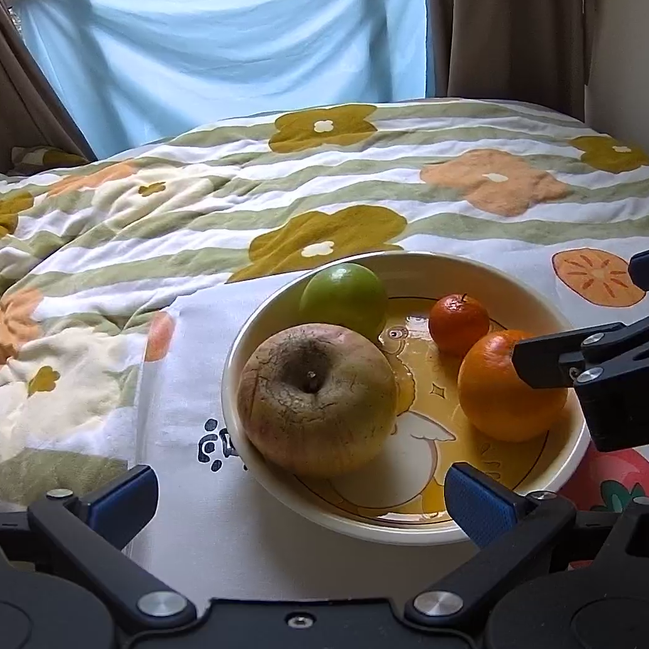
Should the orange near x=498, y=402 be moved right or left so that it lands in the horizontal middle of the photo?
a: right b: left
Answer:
b
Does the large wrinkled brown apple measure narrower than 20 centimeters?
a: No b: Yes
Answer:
b
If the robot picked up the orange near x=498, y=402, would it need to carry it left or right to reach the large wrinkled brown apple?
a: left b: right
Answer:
a
